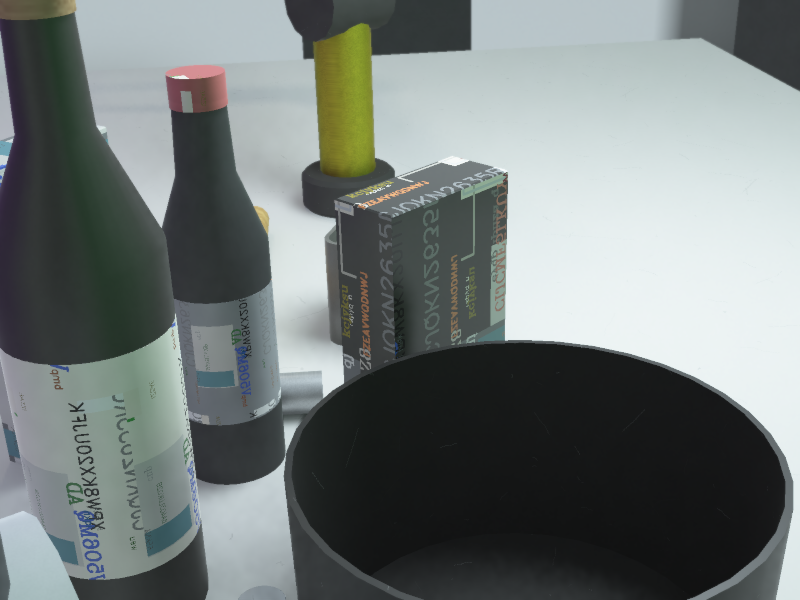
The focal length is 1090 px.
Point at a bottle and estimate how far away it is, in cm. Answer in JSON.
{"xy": [221, 290], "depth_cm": 57.1}
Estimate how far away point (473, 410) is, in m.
0.538
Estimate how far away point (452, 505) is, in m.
0.558
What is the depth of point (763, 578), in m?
0.380
